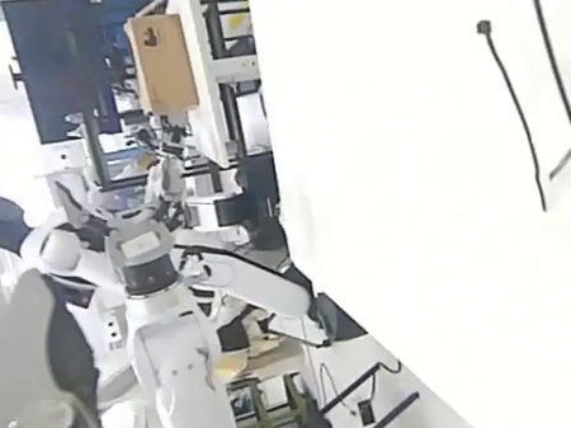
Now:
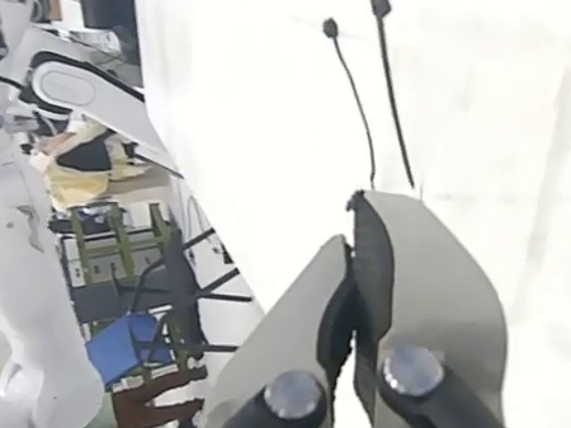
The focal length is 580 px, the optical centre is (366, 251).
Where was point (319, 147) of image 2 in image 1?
[475, 195]
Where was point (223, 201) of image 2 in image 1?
[381, 302]
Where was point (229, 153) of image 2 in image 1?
[382, 252]
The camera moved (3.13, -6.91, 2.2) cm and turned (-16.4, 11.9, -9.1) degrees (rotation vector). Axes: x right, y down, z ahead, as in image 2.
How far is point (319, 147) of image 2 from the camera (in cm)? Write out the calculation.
Match in image 1: (475, 195)
Lens distortion: small
With the camera's turn undone = (475, 195) rotated by (16.4, -11.9, 9.1) degrees = (378, 30)
Parallax in y = 30 - 147 = -117 px
Pixels from centre = 30 - 251 = -221 px
Depth = (focal length · move down - pixels from centre · move ahead) / parallax = (580 · (-6.91) - (-221) · 2.2) / (-117) = (-4007.8 - (-486.2)) / (-117) = -3521.6 / (-117) = 30.1 cm
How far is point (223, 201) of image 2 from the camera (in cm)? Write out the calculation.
Match in image 1: (381, 302)
Lens distortion: small
With the camera's turn undone = (381, 302) rotated by (16.4, -11.9, 9.1) degrees = (263, 126)
Parallax in y = 126 - 201 = -75 px
Pixels from centre = 126 - 251 = -125 px
Depth = (focal length · move down - pixels from centre · move ahead) / parallax = (580 · (-6.91) - (-125) · 2.2) / (-75) = (-4007.8 - (-275)) / (-75) = -3732.8 / (-75) = 49.8 cm
